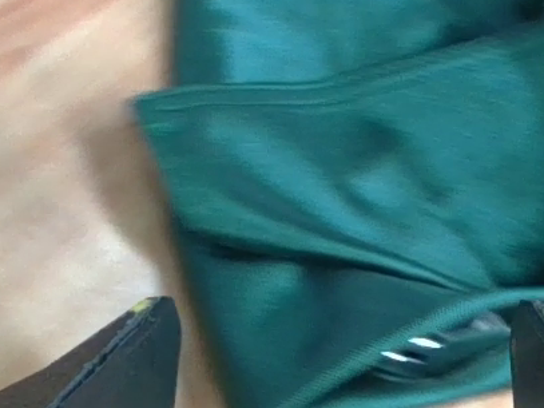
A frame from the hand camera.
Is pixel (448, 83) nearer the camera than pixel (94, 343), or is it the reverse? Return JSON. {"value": "pixel (94, 343)"}
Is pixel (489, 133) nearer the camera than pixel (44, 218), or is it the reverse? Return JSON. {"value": "pixel (44, 218)"}
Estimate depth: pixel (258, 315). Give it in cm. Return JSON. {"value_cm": 19.9}
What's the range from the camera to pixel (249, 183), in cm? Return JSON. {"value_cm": 20.4}
